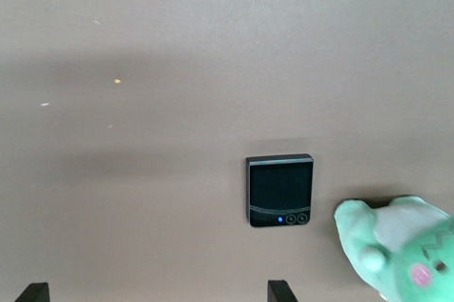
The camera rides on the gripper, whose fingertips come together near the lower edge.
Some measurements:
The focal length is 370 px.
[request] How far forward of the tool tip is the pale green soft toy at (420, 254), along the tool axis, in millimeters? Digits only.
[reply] 132
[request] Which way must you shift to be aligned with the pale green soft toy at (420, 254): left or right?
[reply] right
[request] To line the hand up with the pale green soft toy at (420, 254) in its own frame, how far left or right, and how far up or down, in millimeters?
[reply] right by 207 / down by 39
